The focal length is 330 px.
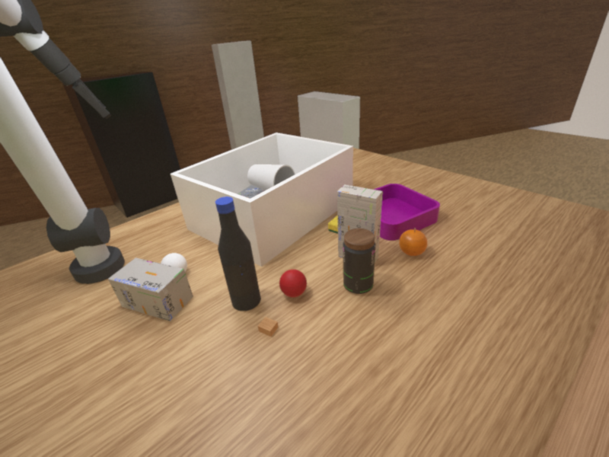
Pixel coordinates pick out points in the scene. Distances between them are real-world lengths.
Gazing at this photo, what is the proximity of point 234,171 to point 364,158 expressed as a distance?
0.57 metres

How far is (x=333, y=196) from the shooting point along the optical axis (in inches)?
36.48

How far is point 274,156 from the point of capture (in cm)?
110.8

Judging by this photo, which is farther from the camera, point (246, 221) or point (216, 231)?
point (216, 231)

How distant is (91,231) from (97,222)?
0.079ft

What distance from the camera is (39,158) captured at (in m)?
0.60

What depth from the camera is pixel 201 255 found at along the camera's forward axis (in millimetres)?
821

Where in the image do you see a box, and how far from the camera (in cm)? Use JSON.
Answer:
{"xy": [151, 288], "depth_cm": 61.0}

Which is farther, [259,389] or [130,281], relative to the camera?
[130,281]

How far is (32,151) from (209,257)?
1.307ft

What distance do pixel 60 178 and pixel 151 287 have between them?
0.28 meters

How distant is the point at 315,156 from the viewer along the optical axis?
1021mm

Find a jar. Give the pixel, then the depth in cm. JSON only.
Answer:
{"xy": [358, 260], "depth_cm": 61.5}

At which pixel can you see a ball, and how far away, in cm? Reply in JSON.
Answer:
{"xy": [292, 282], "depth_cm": 63.9}

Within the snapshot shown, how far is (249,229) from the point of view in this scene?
0.72 m

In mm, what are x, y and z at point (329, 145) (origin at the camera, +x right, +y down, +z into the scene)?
(73, -245, 969)

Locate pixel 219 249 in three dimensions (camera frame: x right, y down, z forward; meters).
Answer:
(-0.152, 0.037, 0.585)

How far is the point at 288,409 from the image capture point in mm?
478

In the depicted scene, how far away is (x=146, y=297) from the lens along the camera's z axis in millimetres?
624

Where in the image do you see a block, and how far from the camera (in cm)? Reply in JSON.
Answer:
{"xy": [268, 326], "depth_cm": 59.3}

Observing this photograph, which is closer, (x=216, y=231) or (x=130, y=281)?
(x=130, y=281)
